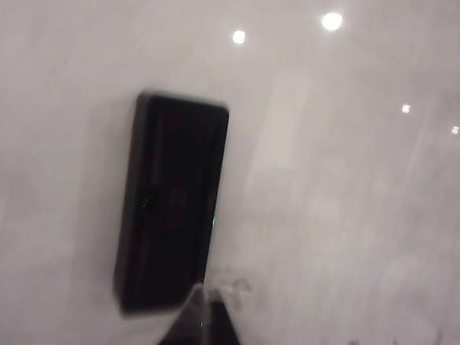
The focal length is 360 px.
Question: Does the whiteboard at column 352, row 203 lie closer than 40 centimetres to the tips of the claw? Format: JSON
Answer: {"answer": true}

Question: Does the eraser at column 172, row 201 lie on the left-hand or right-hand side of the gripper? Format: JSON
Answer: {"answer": "left"}

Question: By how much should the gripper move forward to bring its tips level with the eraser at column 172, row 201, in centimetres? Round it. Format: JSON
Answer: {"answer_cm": 11}

